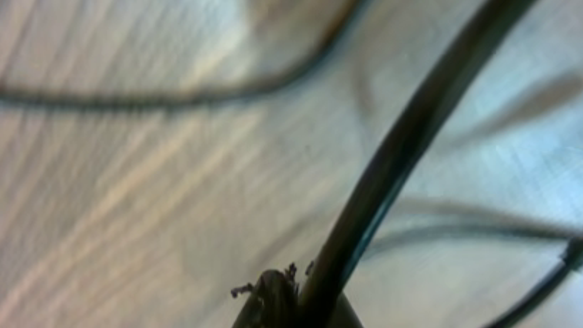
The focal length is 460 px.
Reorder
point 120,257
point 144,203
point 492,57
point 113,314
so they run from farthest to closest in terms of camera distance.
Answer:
point 113,314, point 120,257, point 144,203, point 492,57

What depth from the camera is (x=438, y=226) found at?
195mm

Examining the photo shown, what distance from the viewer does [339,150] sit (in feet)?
0.579

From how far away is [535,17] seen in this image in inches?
5.57

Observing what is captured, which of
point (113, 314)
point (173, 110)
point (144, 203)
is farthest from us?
point (113, 314)

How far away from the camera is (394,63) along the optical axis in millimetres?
155

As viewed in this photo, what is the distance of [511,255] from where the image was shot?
201mm

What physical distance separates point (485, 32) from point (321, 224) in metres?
0.101

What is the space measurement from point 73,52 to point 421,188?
0.456ft

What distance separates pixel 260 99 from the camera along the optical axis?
166 millimetres

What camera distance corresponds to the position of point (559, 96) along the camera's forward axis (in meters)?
0.156

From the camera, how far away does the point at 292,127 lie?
0.565 ft

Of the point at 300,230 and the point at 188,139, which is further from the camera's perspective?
the point at 300,230

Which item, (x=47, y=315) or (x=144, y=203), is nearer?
(x=144, y=203)

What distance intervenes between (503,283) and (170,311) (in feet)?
0.530

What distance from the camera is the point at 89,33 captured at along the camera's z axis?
0.157 metres

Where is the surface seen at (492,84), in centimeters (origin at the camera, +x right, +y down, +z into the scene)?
(7.0, -2.7, 15.6)

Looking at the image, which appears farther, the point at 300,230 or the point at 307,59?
the point at 300,230

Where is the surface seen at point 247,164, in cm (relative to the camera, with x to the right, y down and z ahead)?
(-1.7, 0.0, 18.4)

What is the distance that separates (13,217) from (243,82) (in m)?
0.127

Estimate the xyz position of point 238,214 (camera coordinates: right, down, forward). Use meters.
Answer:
(-0.022, 0.021, 0.200)

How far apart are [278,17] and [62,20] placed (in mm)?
74

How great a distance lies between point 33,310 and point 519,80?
0.254 metres
